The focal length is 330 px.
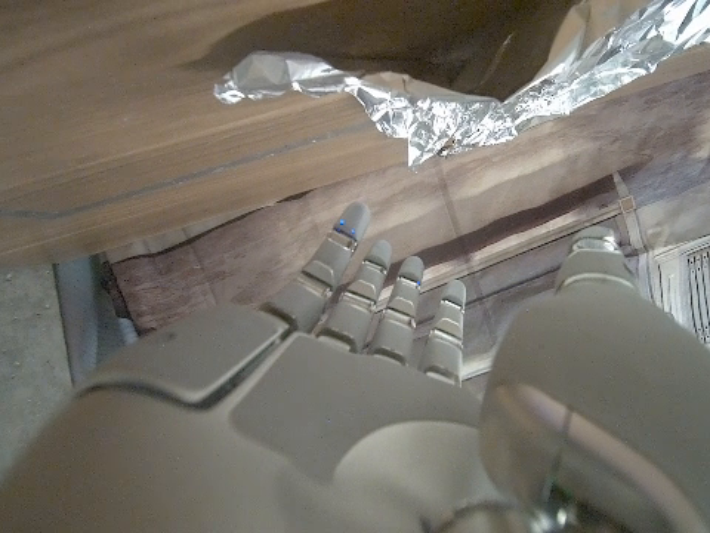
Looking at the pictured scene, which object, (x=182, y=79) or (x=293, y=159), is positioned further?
(x=293, y=159)

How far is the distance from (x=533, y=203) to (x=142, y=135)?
1.872ft

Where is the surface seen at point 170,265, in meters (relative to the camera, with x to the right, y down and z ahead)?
(-0.327, 0.000, 0.665)

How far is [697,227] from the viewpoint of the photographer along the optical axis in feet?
1.701

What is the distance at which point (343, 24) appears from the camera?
0.175 m

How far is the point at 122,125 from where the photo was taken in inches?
8.89

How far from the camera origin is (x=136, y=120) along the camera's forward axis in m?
0.224

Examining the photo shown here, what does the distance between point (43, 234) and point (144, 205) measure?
0.371ft

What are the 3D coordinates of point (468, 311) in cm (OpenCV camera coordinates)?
(21.5, 7.9, 58.9)

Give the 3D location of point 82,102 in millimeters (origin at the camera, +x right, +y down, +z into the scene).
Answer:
(-135, -76, 195)

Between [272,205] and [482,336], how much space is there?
444mm

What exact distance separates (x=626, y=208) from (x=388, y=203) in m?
0.438

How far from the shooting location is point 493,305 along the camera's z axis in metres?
0.578

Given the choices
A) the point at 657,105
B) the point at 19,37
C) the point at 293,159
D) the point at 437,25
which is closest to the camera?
the point at 19,37

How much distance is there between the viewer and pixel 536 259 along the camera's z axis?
563 millimetres

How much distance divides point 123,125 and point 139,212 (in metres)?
0.245

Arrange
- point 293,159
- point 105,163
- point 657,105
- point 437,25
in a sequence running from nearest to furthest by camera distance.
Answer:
point 437,25 < point 105,163 < point 293,159 < point 657,105

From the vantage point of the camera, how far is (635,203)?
1.744ft

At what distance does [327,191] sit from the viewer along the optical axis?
24.02 inches

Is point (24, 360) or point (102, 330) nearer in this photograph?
point (24, 360)

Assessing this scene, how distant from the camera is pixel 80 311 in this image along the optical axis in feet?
2.096

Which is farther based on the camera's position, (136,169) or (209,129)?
(136,169)

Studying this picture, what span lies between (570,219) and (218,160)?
0.565 metres
